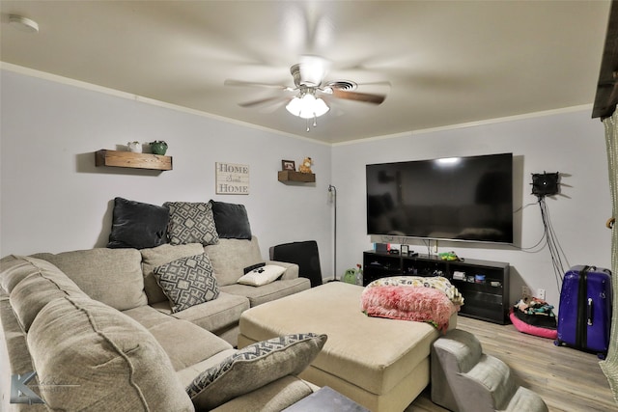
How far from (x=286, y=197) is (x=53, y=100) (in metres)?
2.70

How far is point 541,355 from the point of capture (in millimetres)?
2730

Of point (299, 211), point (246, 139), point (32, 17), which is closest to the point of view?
point (32, 17)

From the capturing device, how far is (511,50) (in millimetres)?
2027

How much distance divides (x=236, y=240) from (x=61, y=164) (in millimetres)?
1682

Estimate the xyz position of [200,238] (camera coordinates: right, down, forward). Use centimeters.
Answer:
(-108, 33, 313)

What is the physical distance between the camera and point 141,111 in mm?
2963

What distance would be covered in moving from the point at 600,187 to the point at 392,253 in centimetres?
227

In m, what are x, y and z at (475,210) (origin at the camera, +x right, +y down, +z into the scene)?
(1.98, 0.06, 3.72)

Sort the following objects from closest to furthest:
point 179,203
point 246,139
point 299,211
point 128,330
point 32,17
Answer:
point 128,330 → point 32,17 → point 179,203 → point 246,139 → point 299,211

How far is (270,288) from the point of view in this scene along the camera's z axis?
305 centimetres

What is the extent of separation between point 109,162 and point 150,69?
0.85m

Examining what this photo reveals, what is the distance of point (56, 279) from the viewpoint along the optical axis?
1297 millimetres

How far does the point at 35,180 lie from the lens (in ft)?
7.76

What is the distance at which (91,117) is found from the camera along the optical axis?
2643 millimetres

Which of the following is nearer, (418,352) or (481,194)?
(418,352)

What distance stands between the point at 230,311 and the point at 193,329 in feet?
1.74

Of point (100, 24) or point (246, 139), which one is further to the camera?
point (246, 139)

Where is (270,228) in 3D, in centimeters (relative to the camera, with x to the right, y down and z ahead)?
(-51, 30, 421)

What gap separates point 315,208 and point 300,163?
76 cm

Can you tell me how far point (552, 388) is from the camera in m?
2.25

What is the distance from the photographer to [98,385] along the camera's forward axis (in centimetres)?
64

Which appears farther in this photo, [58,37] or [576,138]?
[576,138]
